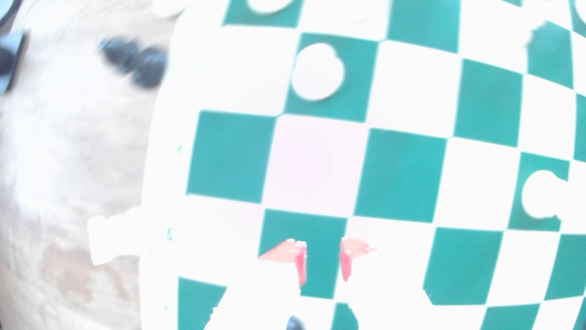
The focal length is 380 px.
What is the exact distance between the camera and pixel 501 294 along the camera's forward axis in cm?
15.1

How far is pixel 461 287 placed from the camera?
0.501 feet

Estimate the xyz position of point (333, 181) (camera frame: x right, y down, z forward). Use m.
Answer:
(0.011, 0.004, 0.157)

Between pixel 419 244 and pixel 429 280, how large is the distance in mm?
18

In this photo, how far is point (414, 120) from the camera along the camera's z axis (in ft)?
0.51

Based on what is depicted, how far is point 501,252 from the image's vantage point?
0.496 feet

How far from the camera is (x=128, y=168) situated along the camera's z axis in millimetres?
165

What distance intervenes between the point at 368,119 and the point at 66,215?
168mm

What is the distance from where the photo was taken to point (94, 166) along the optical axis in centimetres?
16.7

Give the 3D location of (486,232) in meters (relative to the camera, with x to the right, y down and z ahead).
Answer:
(0.081, 0.027, 0.152)

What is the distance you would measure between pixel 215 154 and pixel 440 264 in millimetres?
111

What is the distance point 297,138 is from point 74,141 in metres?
0.12

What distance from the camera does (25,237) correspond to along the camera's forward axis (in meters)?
0.17

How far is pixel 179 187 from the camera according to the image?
6.39 inches

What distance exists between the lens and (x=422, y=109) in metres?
0.15

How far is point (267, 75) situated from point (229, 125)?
0.03 metres

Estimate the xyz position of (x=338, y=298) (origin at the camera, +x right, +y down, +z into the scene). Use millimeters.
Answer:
(14, 55, 157)

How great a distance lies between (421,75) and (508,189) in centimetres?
6.6
